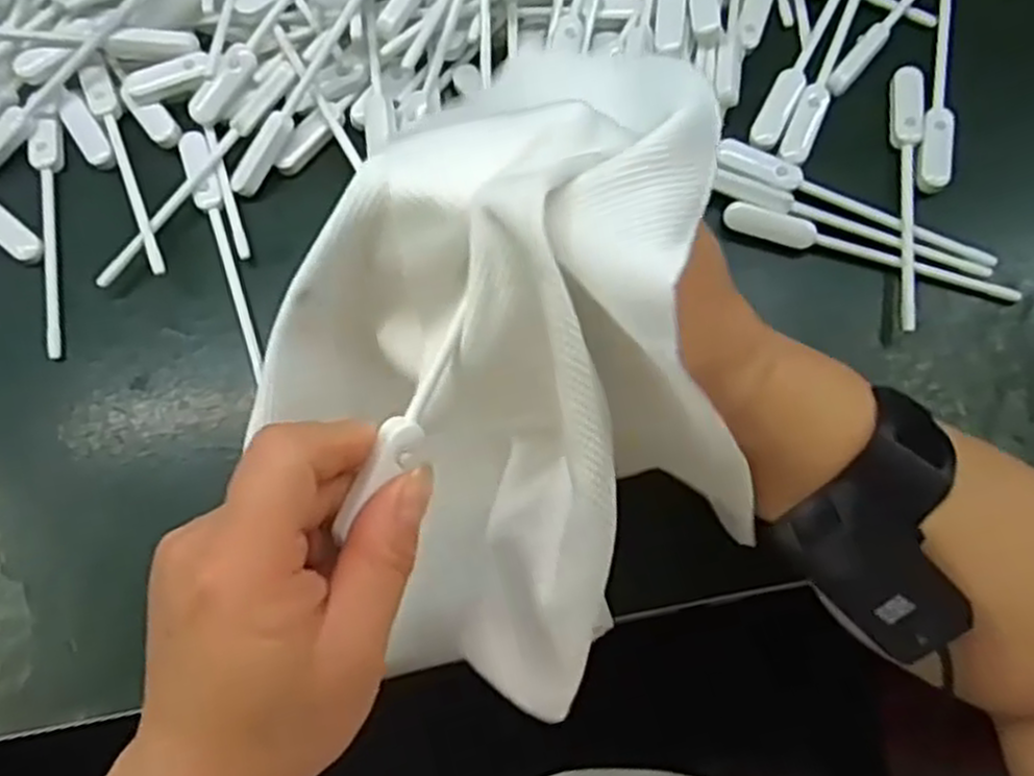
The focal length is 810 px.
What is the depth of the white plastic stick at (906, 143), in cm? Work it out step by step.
Edge pixels: (906, 66), (906, 332)
Real size: about 12.9 cm
Size in the image = 332 - 66 = 266 px
Distance = focal length * real size / size in the image = 810 * 12.9 / 266 = 39.3 cm
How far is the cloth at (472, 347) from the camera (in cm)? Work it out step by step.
Edge pixels: (552, 52), (552, 723)
Real size: about 22.6 cm
Size in the image = 723 - 52 = 671 px
Distance = focal length * real size / size in the image = 810 * 22.6 / 671 = 27.3 cm
